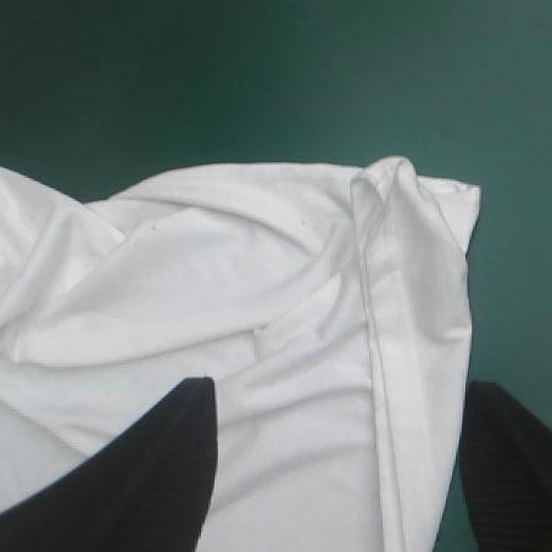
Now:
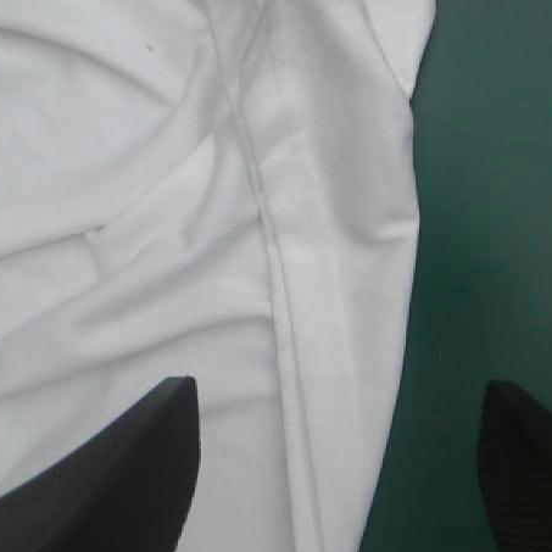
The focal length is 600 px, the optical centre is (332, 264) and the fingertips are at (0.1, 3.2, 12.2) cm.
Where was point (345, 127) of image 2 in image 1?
[425, 269]
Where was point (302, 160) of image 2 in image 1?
[397, 287]
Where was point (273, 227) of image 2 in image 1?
[375, 329]
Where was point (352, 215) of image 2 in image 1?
[427, 323]
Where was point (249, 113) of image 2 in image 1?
[368, 259]
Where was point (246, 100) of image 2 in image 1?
[368, 251]
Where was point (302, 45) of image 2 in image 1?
[402, 223]
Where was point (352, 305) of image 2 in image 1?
[426, 381]
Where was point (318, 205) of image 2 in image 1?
[405, 316]
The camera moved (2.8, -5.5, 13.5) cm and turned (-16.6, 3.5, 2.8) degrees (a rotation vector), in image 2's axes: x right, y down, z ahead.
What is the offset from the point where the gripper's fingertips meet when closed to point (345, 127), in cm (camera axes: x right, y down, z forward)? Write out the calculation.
Match in image 1: (425, 269)
Lens distortion: small
Without the rotation = (425, 269) rotated by (16.6, -3.5, -2.8) degrees = (386, 87)
Disparity in x = 386 − 345 = 41 px
Pixels from centre = 386 − 332 = 54 px
Depth = (focal length × move right − pixels from centre × move ahead) / disparity = (600 × 2.8 − 54 × 13.5) / 41 = (1680 − 729) / 41 = 951 / 41 = 23.2 cm
Right of the camera = (x − centre x) × depth / focal length = (345 − 332) × 23.2 / 600 = 0.5 cm
Down from the camera = (y − centre y) × depth / focal length = (127 − 264) × 23.2 / 600 = -5.3 cm
From the fingertips = (right, down, depth) − fingertips = (0.5, -5.3, 23.2) − (0.1, 3.2, 12.2) = (0.4, -8.5, 11.0) cm
Would the fingertips close on that exact spot? no
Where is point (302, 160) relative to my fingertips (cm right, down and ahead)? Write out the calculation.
Match in image 1: (397, 287)
Lens distortion: small
Without the rotation = (397, 287) rotated by (16.6, -3.5, -2.8) degrees = (358, 108)
Disparity in x = 358 − 302 = 56 px
Pixels from centre = 358 − 332 = 26 px
Depth = (focal length × move right − pixels from centre × move ahead) / disparity = (600 × 2.8 − 26 × 13.5) / 56 = (1680 − 351) / 56 = 1329 / 56 = 23.7 cm
Right of the camera = (x − centre x) × depth / focal length = (302 − 332) × 23.7 / 600 = -1.2 cm
Down from the camera = (y − centre y) × depth / focal length = (160 − 264) × 23.7 / 600 = -4.1 cm
From the fingertips = (right, down, depth) − fingertips = (-1.2, -4.1, 23.7) − (0.1, 3.2, 12.2) = (-1.3, -7.3, 11.5) cm
Would the fingertips close on that exact spot? no
